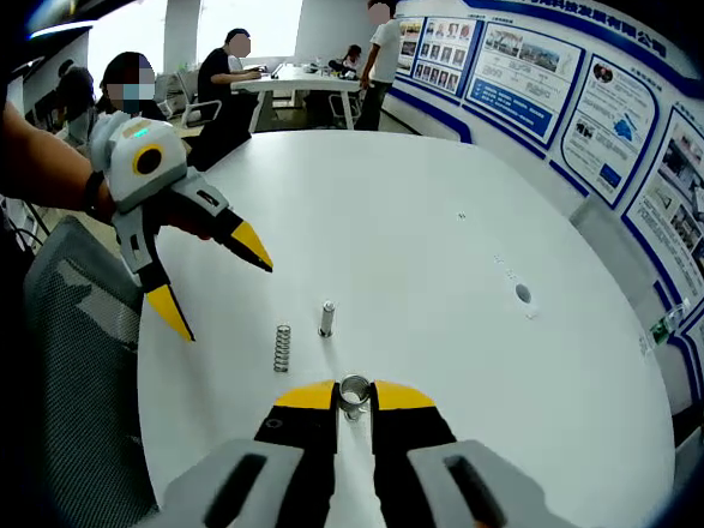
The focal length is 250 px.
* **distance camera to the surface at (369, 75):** 1.862m
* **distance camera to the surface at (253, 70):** 1.690m
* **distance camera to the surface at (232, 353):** 0.247m
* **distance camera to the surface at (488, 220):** 0.520m
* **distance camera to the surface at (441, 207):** 0.512m
